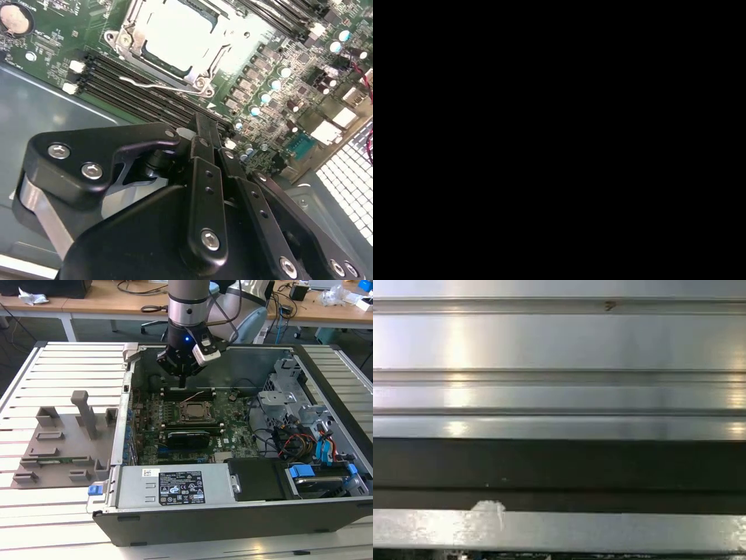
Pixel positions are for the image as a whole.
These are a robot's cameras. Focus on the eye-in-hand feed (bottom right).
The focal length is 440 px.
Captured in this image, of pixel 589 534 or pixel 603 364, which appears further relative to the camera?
pixel 603 364

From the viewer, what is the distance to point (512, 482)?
72 mm

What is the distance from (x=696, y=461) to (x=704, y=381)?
19.3 centimetres

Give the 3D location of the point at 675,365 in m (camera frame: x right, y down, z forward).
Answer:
(0.067, -0.031, 0.254)

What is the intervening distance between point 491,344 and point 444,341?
0.027 m

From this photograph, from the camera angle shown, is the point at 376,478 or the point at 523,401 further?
the point at 523,401

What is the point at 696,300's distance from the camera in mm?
253

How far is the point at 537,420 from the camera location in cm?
25.6

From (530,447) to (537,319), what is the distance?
0.634 ft

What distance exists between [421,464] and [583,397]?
0.187 meters

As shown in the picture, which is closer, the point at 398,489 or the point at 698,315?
the point at 398,489

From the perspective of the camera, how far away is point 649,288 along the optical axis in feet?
0.834

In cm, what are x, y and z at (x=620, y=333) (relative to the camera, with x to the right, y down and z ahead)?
(3.5, -4.9, 25.5)

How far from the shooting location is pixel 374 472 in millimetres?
74

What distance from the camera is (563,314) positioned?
25.6 cm

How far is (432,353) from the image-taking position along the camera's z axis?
0.256 m

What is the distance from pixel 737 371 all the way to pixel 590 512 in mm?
209

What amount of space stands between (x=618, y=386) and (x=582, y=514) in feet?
0.616

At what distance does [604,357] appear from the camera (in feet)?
0.836

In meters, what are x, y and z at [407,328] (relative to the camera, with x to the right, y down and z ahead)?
(-0.088, -0.053, 0.257)

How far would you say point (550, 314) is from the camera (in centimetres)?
25.6
